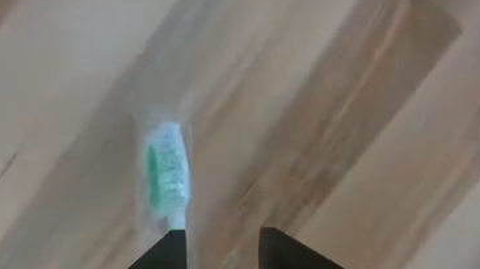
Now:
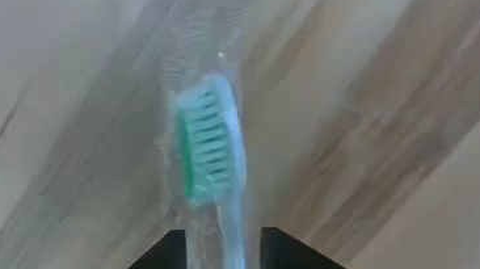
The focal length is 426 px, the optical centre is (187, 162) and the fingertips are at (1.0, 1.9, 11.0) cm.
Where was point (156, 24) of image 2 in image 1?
[131, 87]
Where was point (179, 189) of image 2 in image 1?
[146, 207]
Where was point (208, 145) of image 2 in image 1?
[170, 172]
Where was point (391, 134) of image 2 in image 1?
[292, 176]
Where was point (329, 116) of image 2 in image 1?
[250, 160]
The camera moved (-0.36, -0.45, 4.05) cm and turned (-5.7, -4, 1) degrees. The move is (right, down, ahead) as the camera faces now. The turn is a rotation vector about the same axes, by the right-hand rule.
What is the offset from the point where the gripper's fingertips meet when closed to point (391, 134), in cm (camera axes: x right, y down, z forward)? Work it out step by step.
Same point in image 1: (292, 176)
Lens distortion: small
Without the rotation = (292, 176) rotated by (5.7, 4, -1) degrees = (324, 131)
Shift in x = 324 − 391 = -67 px
Pixels from centre = 324 − 187 = 137 px
Depth = (focal length × move right − pixels from centre × move ahead) ÷ shift = (426 × (-0.36) − 137 × 4.05) ÷ (-67) = (-153.36 − 554.85) ÷ (-67) = -708.21 ÷ (-67) = 10.6 cm
Right of the camera = (x − centre x) × depth ÷ focal length = (391 − 187) × 10.6 ÷ 426 = 5.1 cm
Down from the camera = (y − centre y) × depth ÷ focal length = (134 − 162) × 10.6 ÷ 426 = -0.7 cm
From the fingertips = (right, down, depth) − fingertips = (5.1, -0.7, 10.6) − (1.0, 1.9, 11.0) = (4.1, -2.6, -0.4) cm
Is that point where the fingertips would close? no
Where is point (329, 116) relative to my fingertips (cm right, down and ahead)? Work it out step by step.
Same point in image 1: (250, 160)
Lens distortion: small
Without the rotation = (250, 160) rotated by (5.7, 4, -1) degrees = (281, 116)
Shift in x = 281 − 329 = -48 px
Pixels from centre = 281 − 187 = 94 px
Depth = (focal length × move right − pixels from centre × move ahead) ÷ shift = (426 × (-0.36) − 94 × 4.05) ÷ (-48) = (-153.36 − 380.7) ÷ (-48) = -534.06 ÷ (-48) = 11.1 cm
Right of the camera = (x − centre x) × depth ÷ focal length = (329 − 187) × 11.1 ÷ 426 = 3.7 cm
Down from the camera = (y − centre y) × depth ÷ focal length = (116 − 162) × 11.1 ÷ 426 = -1.2 cm
From the fingertips = (right, down, depth) − fingertips = (3.7, -1.2, 11.1) − (1.0, 1.9, 11.0) = (2.7, -3.1, 0.1) cm
Is that point where the fingertips would close? no
